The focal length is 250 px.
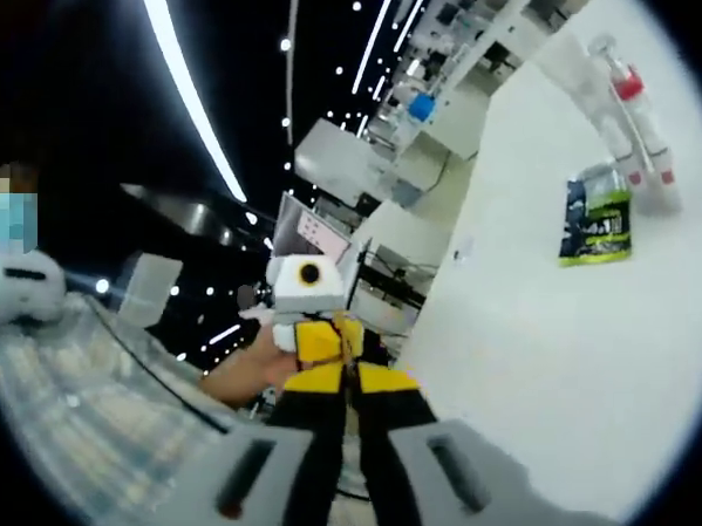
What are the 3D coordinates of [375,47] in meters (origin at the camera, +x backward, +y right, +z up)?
(-3.809, 0.544, 4.715)

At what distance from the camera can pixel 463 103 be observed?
75.51 inches

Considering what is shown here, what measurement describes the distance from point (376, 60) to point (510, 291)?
20.163 ft

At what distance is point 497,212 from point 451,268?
163mm

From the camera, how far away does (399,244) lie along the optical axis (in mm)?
2024

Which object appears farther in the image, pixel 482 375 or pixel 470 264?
pixel 470 264

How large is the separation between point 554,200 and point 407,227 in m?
1.810

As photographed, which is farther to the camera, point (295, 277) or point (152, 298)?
point (152, 298)

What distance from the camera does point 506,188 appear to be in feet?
1.414

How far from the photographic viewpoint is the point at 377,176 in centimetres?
436.2

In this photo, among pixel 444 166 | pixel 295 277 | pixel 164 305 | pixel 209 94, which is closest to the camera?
pixel 295 277

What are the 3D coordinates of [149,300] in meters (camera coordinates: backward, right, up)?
(-2.115, -2.335, -0.458)

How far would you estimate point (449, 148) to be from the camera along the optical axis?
2571mm

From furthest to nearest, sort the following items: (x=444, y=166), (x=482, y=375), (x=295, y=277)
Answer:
(x=444, y=166), (x=482, y=375), (x=295, y=277)

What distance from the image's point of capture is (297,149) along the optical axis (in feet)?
14.285

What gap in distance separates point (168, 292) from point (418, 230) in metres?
3.002

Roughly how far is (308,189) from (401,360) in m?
5.307

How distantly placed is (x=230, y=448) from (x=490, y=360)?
0.332 meters

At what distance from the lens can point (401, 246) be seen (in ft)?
6.652

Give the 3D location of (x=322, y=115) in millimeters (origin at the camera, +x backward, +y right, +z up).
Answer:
(-4635, -614, 3210)

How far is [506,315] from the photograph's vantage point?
292 mm

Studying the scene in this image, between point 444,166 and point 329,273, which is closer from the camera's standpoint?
point 329,273

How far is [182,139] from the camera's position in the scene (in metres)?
1.891
